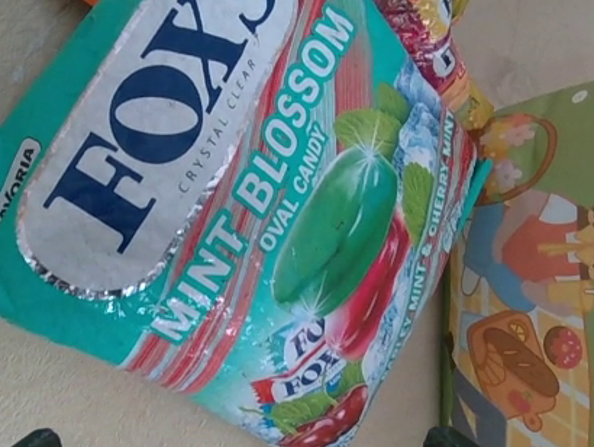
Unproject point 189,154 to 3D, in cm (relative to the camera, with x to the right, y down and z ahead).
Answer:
(-2.4, -1.5, 12.4)

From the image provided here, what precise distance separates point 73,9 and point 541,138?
0.552ft

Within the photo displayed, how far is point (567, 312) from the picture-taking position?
21.0 cm

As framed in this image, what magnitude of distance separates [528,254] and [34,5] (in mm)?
184

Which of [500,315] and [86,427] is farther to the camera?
[500,315]

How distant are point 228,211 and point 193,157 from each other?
0.015 metres

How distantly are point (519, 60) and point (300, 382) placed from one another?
0.802 ft

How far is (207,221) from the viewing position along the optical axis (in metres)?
0.128

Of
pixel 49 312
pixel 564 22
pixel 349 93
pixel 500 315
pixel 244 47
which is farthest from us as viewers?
pixel 564 22

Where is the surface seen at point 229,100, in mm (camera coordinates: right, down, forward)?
(-16, -28, 131)

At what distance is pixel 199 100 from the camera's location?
0.410 feet

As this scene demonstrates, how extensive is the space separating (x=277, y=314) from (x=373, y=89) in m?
0.067

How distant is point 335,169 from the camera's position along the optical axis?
0.152 m

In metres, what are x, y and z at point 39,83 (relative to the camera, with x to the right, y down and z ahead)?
(-0.059, -0.032, 0.126)

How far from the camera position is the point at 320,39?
0.151 m

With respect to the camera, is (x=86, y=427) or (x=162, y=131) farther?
(x=86, y=427)

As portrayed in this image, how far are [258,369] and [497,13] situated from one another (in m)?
0.244

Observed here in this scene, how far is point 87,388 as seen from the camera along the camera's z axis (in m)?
0.143

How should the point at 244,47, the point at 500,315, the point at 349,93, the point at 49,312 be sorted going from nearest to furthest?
the point at 49,312 → the point at 244,47 → the point at 349,93 → the point at 500,315

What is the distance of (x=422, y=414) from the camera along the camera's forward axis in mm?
253

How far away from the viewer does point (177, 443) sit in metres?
0.162

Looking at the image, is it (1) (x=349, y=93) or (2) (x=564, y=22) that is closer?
(1) (x=349, y=93)

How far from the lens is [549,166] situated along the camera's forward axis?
21.6 cm
